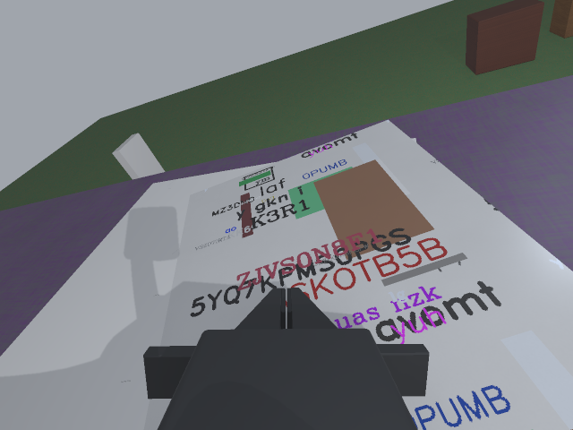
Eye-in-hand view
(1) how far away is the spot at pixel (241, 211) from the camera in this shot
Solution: 256 mm
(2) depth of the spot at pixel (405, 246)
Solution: 174 mm
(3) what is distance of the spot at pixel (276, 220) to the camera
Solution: 231 mm
